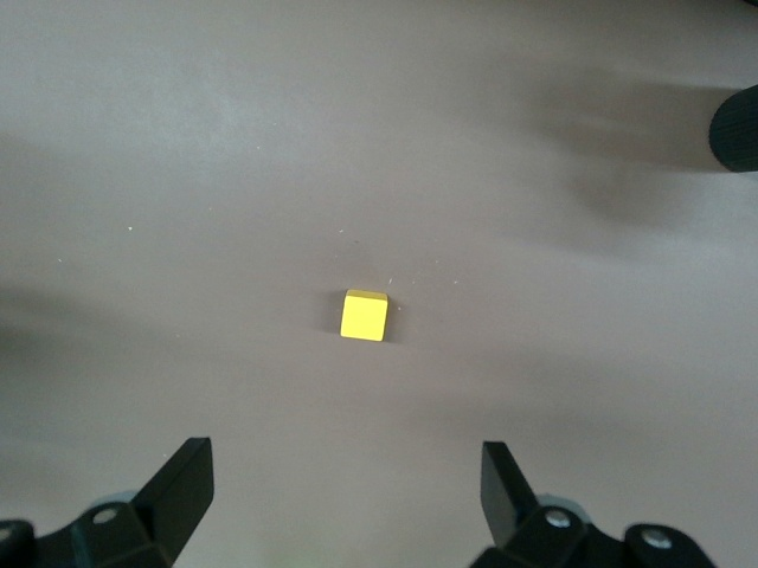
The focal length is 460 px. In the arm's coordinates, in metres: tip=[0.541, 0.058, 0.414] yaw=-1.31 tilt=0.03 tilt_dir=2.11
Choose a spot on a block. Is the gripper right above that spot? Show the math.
Block: at (364, 314)
Where the gripper would land: (378, 295)
Error right in the image: about -0.016 m
Error up in the image: about -0.018 m
Image right, in the arm's axes = (cos(yaw), sin(yaw)) = (cos(-1.31), sin(-1.31)) = (0.258, -0.966)
Image up, in the arm's axes = (-sin(yaw), cos(yaw)) = (0.966, 0.258)
Move = error right * image right + error up * image up = -0.016 * (0.258, -0.966) + (-0.018) * (0.966, 0.258) = (-0.022, 0.011) m
New position = tip + move = (0.541, 0.058) + (-0.022, 0.011) = (0.519, 0.069) m
Length of the move = sqrt((-0.022)^2 + 0.011^2) = 0.025 m
Lined up (within 0.02 m)? 0.025 >= 0.02, so no
